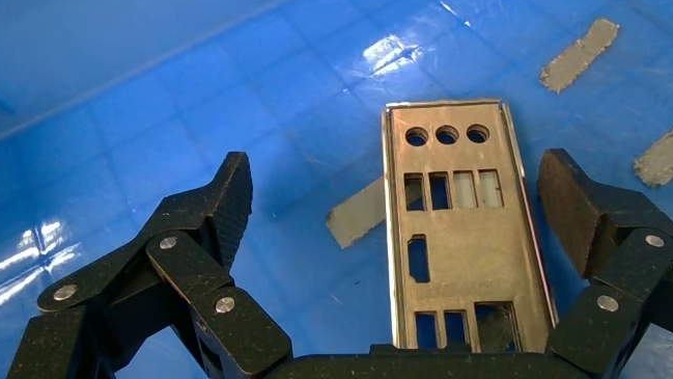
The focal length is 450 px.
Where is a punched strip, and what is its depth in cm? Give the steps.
Location: (460, 234)
Endpoints: (387, 231), (532, 223)
Span in pixels = sqrt((532 - 387)^2 + (231 - 223)^2) = 145 px
Real span ≈ 5.0 cm
Depth = focal length * real span / span in pixels = 450 * 5.0 / 145 = 15.5 cm
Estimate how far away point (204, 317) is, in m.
0.082
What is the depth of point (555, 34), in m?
0.205
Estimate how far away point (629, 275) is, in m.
0.091
